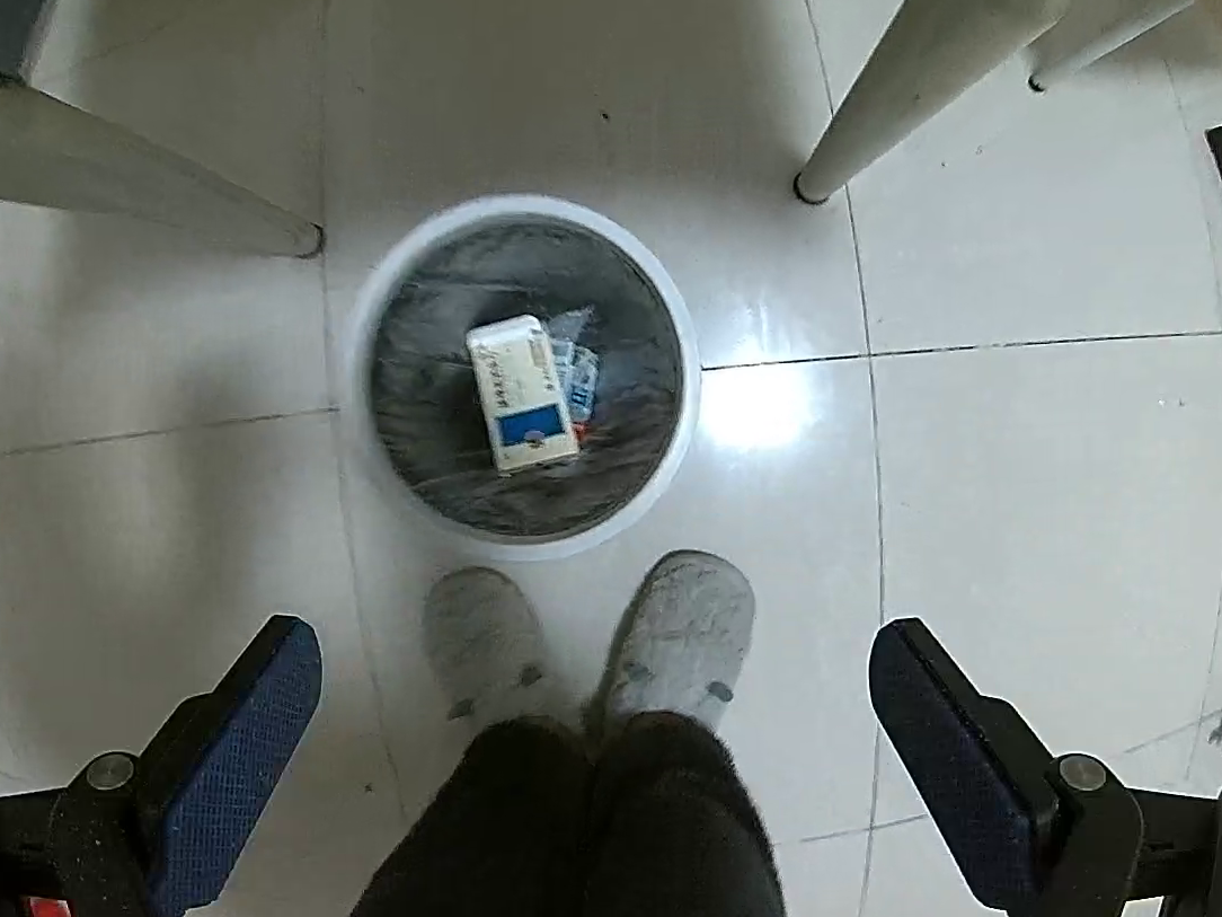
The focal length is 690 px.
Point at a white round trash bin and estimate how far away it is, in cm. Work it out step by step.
Position in the image: (488, 261)
Edge pixels: (378, 268), (671, 479)
Apparent size = sqrt((671 - 378)^2 + (479 - 268)^2) = 361 px
Physical size: about 25.2 cm
Depth = focal length * physical size / apparent size = 690 * 25.2 / 361 = 48.2 cm
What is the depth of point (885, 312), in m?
0.709
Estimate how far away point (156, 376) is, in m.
0.755
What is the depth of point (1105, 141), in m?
0.672
